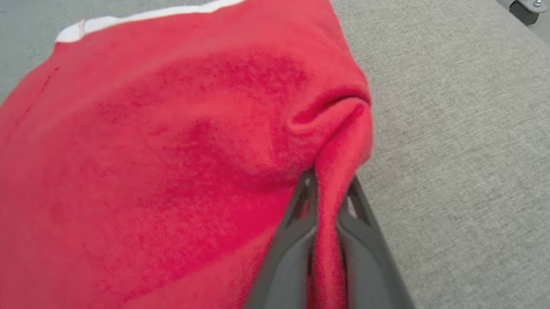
Which of the two, pixel <526, 216> or pixel <382, 110>, is further from the camera? pixel <382, 110>
Which one is more distant from the lens: pixel <386, 26> or pixel <456, 306>? pixel <386, 26>
How far is pixel <540, 173> from me, looking through this camera? Give it in centimeters. Number only. 15.0
At what distance from the camera does pixel <451, 158> appear? Give it in centimeters. Number only. 15.8
Estimate the distance between the camera and pixel <402, 233>. Give it in centimeters. Number only. 14.3
